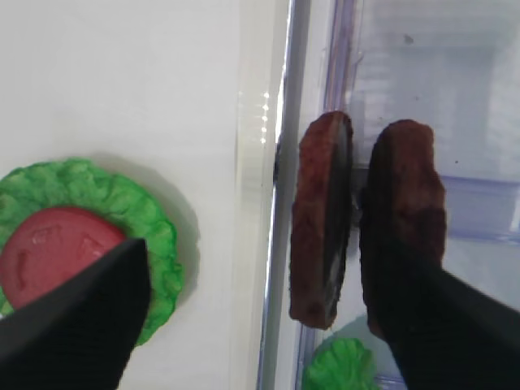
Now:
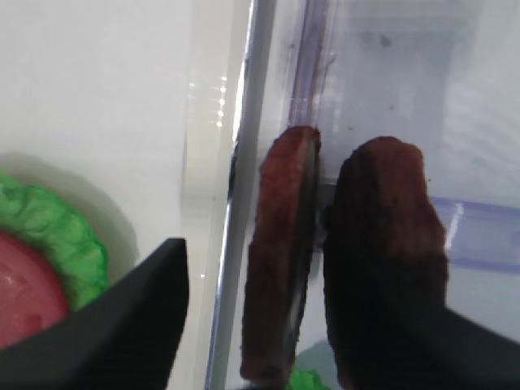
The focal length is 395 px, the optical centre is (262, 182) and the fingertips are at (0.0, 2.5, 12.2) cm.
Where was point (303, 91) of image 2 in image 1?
[336, 88]
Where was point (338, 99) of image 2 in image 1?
[368, 93]
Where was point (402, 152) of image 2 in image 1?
[415, 130]
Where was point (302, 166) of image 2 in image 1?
[333, 139]
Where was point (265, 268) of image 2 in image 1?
[306, 220]
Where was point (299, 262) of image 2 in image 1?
[335, 223]
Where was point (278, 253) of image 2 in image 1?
[315, 207]
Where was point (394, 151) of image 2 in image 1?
[408, 130]
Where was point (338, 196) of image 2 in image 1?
[369, 177]
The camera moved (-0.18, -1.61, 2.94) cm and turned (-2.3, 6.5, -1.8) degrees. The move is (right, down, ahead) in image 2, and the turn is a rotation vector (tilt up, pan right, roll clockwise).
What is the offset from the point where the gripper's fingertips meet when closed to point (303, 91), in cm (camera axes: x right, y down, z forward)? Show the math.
Same point in image 1: (336, 88)
Lens distortion: small
With the camera's turn undone = (336, 88) rotated by (2.3, -6.5, 1.8) degrees = (294, 74)
Shift in y = 74 − 91 = -17 px
Pixels from centre = 74 − 182 = -108 px
Depth = (focal length × move down − pixels from centre × move ahead) ÷ shift = (395 × (-1.61) − (-108) × 2.94) ÷ (-17) = (-635.95 − (-317.52)) ÷ (-17) = -318.43 ÷ (-17) = 18.7 cm
Right of the camera = (x − centre x) × depth ÷ focal length = (303 − 262) × 18.7 ÷ 395 = 1.9 cm
Down from the camera = (y − centre y) × depth ÷ focal length = (91 − 182) × 18.7 ÷ 395 = -4.3 cm
Offset = (right, down, depth) − fingertips = (1.9, -4.3, 18.7) − (0.0, 2.5, 12.2) = (1.9, -6.8, 6.5) cm
Between the fingers? no
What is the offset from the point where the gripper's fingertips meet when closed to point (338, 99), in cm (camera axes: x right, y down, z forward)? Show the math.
Same point in image 1: (368, 93)
Lens distortion: small
With the camera's turn undone = (368, 93) rotated by (2.3, -6.5, 1.8) degrees = (325, 81)
Shift in y = 81 − 99 = -18 px
Pixels from centre = 81 − 182 = -101 px
Depth = (focal length × move down − pixels from centre × move ahead) ÷ shift = (395 × (-1.61) − (-101) × 2.94) ÷ (-18) = (-635.95 − (-296.94)) ÷ (-18) = -339.01 ÷ (-18) = 18.8 cm
Right of the camera = (x − centre x) × depth ÷ focal length = (338 − 262) × 18.8 ÷ 395 = 3.6 cm
Down from the camera = (y − centre y) × depth ÷ focal length = (99 − 182) × 18.8 ÷ 395 = -4.0 cm
Offset = (right, down, depth) − fingertips = (3.6, -4.0, 18.8) − (0.0, 2.5, 12.2) = (3.6, -6.5, 6.6) cm
Between the fingers? no
